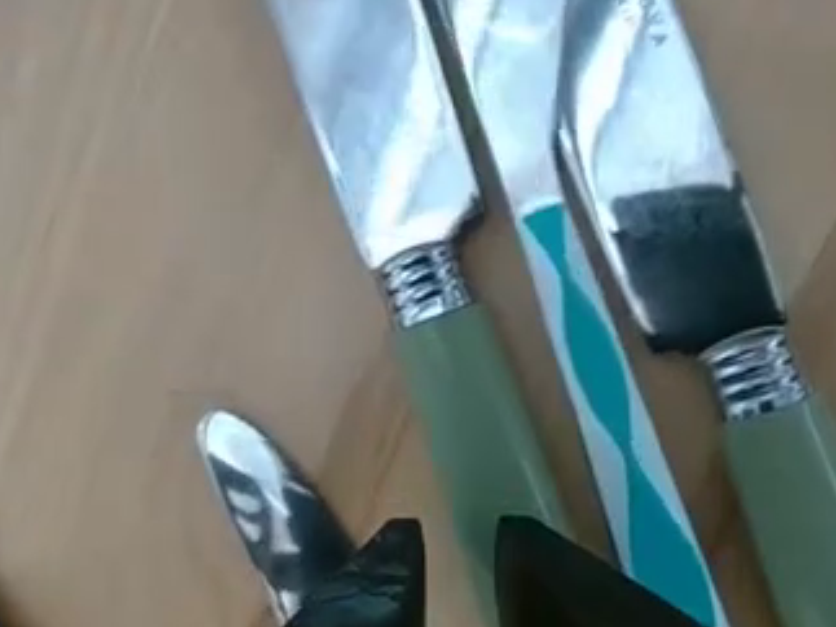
Were the photo reflected across its horizontal midline, where would the green handle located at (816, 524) end up, right or left?
right
Of the two upright gridlines in a rule-of-thirds overlay, which one, right or left, is more distant from the green handle?
left
In a top-to-bottom list of what's in the photo, would the green handle be placed after the ribbed silver ferrule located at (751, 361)?
yes
If you kept only the pixel columns with index below width / 2, would the ribbed silver ferrule still be visible?
no
For someone facing the lens head-on, which arm, left or right, could reach the ribbed silver ferrule without crossing their body?
left
